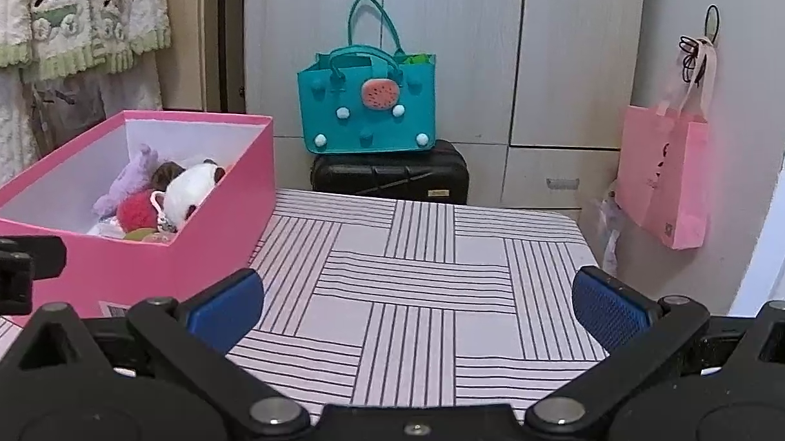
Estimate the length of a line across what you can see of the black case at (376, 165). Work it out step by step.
True size ~ 35.2 cm
Opposite edges: (313, 161), (468, 173)
Size in the image = sqrt((468 - 313)**2 + (173 - 161)**2) = 155 px
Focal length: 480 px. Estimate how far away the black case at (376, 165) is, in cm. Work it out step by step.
Distance = focal length * true size / size in the image = 480 * 35.2 / 155 = 109.0 cm
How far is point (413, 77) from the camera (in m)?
1.033
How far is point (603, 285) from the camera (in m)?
0.109
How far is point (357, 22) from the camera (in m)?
1.150
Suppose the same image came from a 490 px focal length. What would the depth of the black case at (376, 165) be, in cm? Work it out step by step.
Distance = focal length * true size / size in the image = 490 * 35.2 / 155 = 111.3 cm
